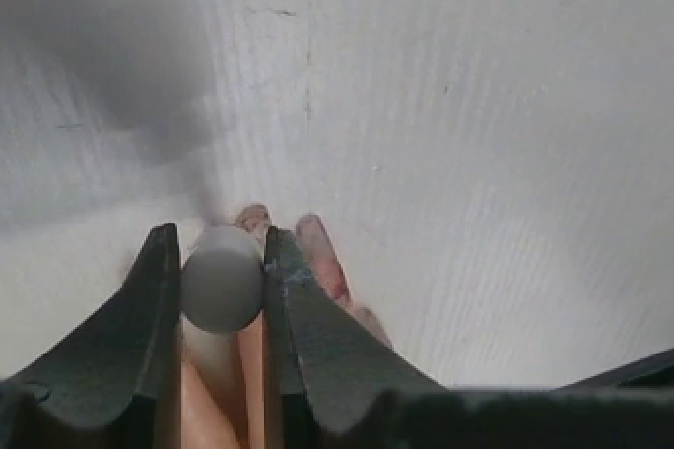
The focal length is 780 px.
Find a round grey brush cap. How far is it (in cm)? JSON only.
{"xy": [221, 278], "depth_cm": 12.1}
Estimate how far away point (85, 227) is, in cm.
16.7
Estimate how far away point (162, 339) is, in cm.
9.1
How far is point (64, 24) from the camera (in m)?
0.131
